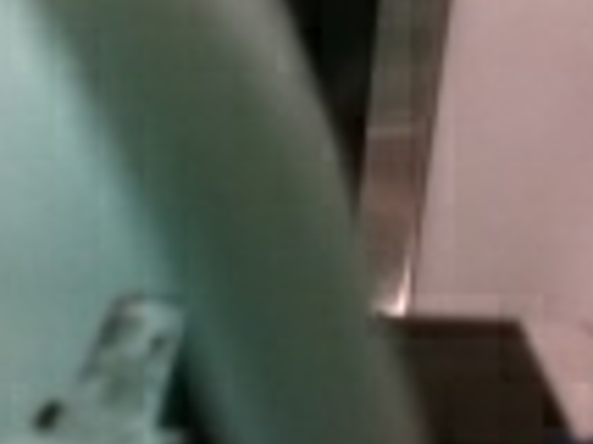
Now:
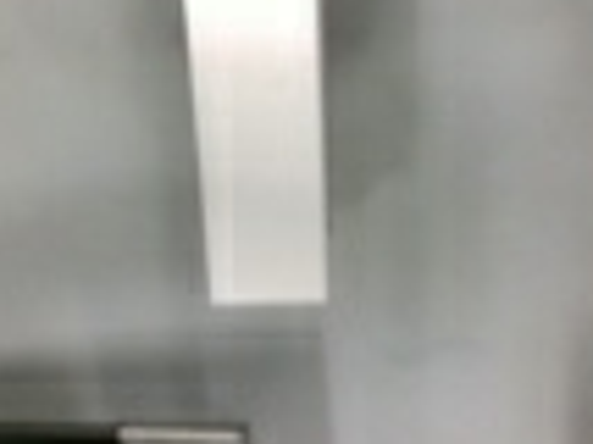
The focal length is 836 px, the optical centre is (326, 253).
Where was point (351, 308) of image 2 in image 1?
out of view
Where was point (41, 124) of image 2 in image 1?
out of view
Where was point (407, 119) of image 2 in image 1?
out of view
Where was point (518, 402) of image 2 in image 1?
out of view
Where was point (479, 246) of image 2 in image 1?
out of view
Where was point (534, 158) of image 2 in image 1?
out of view
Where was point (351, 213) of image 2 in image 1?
out of view
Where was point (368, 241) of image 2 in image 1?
out of view
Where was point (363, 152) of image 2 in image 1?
out of view
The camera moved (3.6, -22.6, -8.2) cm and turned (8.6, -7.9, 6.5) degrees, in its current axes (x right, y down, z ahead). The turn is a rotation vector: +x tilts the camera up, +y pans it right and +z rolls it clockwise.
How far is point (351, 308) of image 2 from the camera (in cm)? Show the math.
In image 1: out of view, so can't triangulate
Depth ~ 21.9 cm
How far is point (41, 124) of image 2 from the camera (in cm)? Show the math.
In image 1: out of view, so can't triangulate
Depth ~ 20.8 cm
